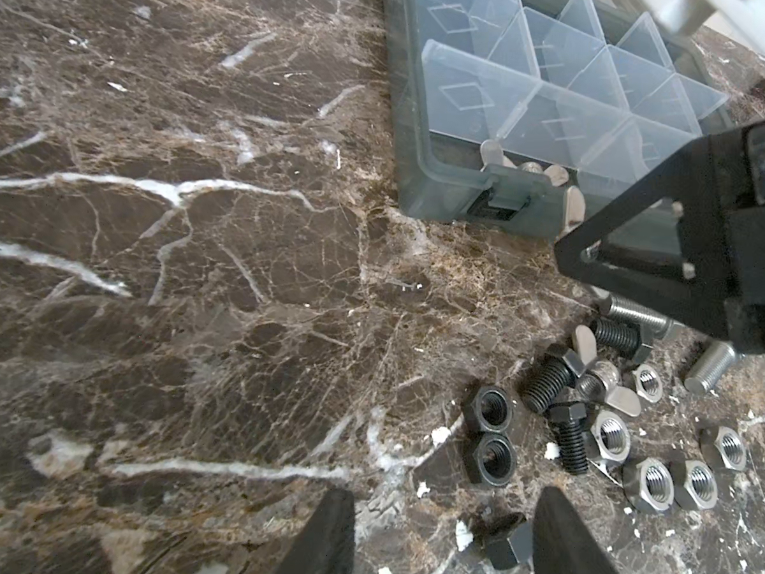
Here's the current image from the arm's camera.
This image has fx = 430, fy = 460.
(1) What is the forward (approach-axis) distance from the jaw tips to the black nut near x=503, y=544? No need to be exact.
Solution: About 0.05 meters, forward only.
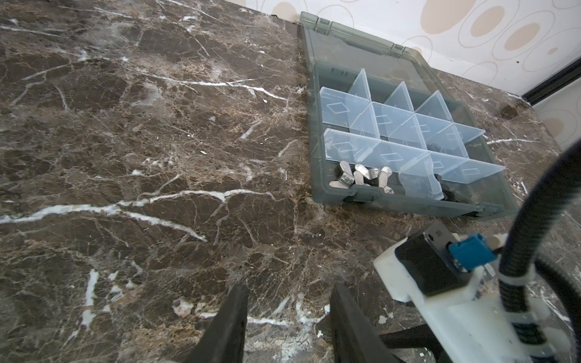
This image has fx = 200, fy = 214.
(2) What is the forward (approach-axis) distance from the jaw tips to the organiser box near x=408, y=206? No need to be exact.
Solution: About 0.15 meters, forward only.
